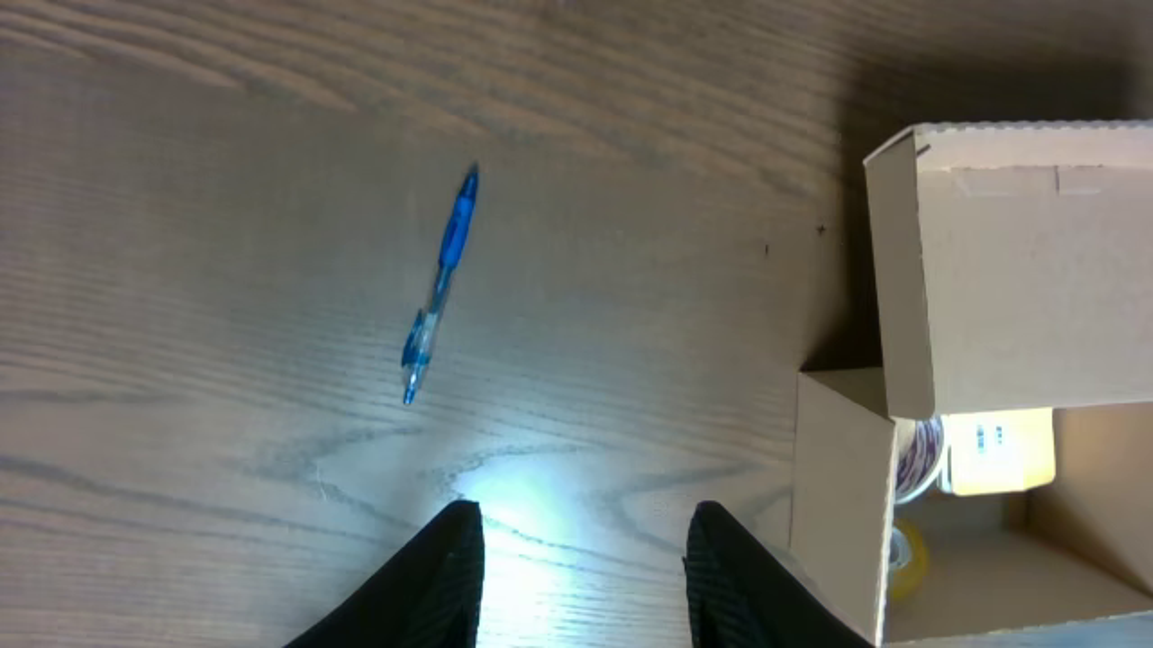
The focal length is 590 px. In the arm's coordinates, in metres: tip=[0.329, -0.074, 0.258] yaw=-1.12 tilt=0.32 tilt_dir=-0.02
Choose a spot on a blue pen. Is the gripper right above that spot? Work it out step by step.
Blue pen: pixel (422, 335)
Going straight down, the gripper lands at: (512, 306)
Gap right in the image ≈ -0.054 m
Gap up in the image ≈ -0.017 m
Image right, in the arm's axes = (cos(yaw), sin(yaw)) = (cos(-1.12), sin(-1.12)) = (0.436, -0.900)
Image up, in the arm's axes = (-sin(yaw), cos(yaw)) = (0.900, 0.436)
Move = gap right * image right + gap up * image up = -0.054 * (0.436, -0.900) + (-0.017) * (0.900, 0.436) = (-0.039, 0.041) m
Goal = tip + move = (0.329, -0.074) + (-0.039, 0.041) = (0.290, -0.033) m
Distance to move = sqrt((-0.039)^2 + 0.041^2) = 0.057 m
Lined up (within 0.02 m)? 0.057 >= 0.02, so no
